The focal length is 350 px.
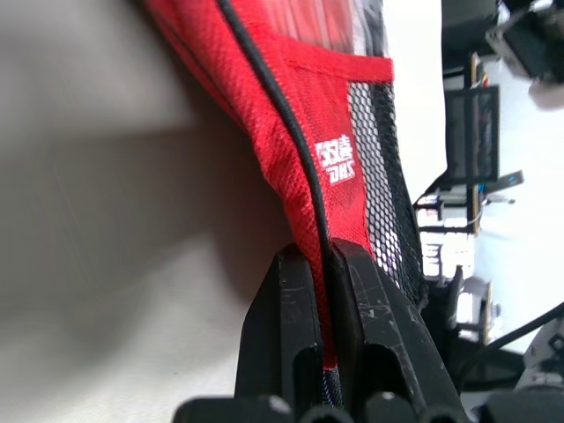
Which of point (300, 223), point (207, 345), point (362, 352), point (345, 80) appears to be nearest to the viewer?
point (362, 352)

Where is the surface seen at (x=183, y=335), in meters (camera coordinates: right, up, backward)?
(-0.031, -0.039, -0.108)

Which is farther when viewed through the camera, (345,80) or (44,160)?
(345,80)

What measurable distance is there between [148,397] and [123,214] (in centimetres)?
5.4

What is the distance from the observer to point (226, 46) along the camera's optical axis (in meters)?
0.079

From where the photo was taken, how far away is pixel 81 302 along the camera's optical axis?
0.083 meters

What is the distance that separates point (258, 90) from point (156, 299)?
64 millimetres

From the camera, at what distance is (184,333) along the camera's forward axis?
0.357ft

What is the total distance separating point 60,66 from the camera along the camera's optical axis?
0.248 ft

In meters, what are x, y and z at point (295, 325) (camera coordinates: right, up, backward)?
(0.003, -0.021, -0.063)

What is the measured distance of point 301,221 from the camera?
8.2 cm

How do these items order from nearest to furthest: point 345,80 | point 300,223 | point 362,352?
point 362,352 < point 300,223 < point 345,80

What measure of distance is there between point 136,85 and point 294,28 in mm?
65

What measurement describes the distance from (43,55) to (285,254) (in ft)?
0.222

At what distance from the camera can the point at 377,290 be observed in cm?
7.1

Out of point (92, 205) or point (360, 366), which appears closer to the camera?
point (360, 366)

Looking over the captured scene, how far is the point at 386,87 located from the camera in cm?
20.2

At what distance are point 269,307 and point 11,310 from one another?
54 mm

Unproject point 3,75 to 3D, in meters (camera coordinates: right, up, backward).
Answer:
(-0.055, 0.027, -0.067)

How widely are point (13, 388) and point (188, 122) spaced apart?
7.5 cm

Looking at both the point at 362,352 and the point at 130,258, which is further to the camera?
the point at 130,258

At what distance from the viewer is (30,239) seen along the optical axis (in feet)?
0.240

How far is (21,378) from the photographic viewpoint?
0.243 ft
